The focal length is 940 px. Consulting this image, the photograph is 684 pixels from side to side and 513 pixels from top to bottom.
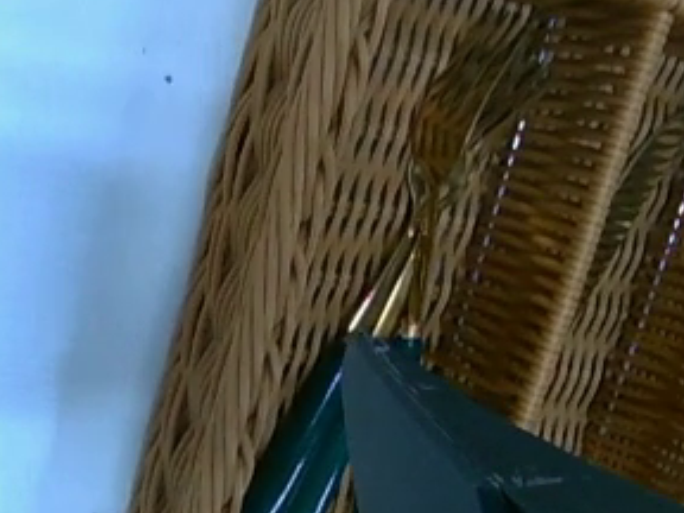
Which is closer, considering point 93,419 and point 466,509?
point 466,509

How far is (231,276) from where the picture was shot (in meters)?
0.268

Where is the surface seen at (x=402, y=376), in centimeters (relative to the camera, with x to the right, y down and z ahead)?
(0.7, 1.5, 12.4)

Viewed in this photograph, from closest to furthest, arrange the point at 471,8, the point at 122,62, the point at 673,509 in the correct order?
1. the point at 673,509
2. the point at 122,62
3. the point at 471,8

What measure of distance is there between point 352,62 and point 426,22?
7.8cm

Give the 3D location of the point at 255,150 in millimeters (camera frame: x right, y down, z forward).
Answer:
(-25, -30, 266)

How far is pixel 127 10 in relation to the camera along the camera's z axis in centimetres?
25.9

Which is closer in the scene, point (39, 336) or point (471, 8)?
point (39, 336)

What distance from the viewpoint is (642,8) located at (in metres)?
0.282

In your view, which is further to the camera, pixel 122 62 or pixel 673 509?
pixel 122 62

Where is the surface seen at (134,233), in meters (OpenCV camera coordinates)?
(-0.063, -0.007, 0.278)

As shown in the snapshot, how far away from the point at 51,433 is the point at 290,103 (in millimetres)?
129

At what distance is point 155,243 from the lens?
11.12 inches

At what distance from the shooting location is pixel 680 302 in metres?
0.364

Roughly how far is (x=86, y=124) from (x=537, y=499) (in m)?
0.207

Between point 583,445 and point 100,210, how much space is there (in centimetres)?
21.8

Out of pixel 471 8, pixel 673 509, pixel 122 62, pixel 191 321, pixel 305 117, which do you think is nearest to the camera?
pixel 673 509

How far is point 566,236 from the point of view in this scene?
11.64 inches

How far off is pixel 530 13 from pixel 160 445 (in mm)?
185

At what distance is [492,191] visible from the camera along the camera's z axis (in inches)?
12.89

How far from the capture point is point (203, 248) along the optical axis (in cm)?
28.4

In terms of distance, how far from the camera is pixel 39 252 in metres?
0.264

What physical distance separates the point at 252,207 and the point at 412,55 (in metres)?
0.082
